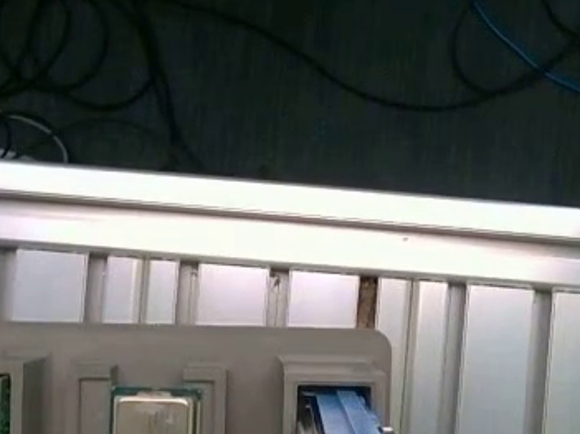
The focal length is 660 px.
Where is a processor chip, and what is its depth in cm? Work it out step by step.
Pixel: (154, 421)
Endpoints: (111, 433), (194, 433)
Size in the image = 194 - 111 = 83 px
Actual size ≈ 3.3 cm
Depth = focal length * actual size / size in the image = 660 * 3.3 / 83 = 26.2 cm
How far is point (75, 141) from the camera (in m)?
1.092
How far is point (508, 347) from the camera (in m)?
0.292
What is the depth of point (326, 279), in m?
0.288
